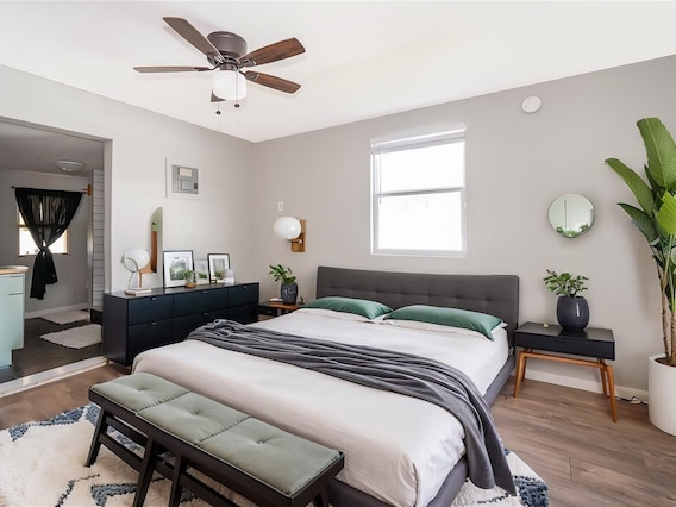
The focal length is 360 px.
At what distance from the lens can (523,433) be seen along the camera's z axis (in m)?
2.47

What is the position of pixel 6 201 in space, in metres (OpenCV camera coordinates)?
(-5.31, -0.83, 5.62)

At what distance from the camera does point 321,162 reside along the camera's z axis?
459cm

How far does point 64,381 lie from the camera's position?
3170 millimetres

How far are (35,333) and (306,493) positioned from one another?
5.24 metres

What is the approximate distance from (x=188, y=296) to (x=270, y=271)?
1305 mm

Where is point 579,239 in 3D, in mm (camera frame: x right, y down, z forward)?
(2047, -116, 3179)

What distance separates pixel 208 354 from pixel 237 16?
2.16m

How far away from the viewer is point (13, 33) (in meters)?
2.41

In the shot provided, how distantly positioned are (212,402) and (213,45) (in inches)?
79.1

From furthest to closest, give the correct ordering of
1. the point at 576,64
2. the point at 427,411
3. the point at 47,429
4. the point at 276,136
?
the point at 276,136, the point at 576,64, the point at 47,429, the point at 427,411

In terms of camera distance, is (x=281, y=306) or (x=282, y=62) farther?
(x=281, y=306)

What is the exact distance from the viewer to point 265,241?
512 centimetres

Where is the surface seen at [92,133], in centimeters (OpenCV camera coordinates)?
(-237, -115, 342)

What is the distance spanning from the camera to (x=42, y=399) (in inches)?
111

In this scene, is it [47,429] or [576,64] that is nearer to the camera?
[47,429]

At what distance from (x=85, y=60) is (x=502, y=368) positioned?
4.10 m

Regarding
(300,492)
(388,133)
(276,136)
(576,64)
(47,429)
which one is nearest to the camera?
(300,492)

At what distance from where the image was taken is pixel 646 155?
109 inches

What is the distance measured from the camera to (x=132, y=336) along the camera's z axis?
3334mm

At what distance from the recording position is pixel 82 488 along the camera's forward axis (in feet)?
5.87

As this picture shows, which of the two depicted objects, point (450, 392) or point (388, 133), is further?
point (388, 133)

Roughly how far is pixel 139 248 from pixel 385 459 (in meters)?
3.49
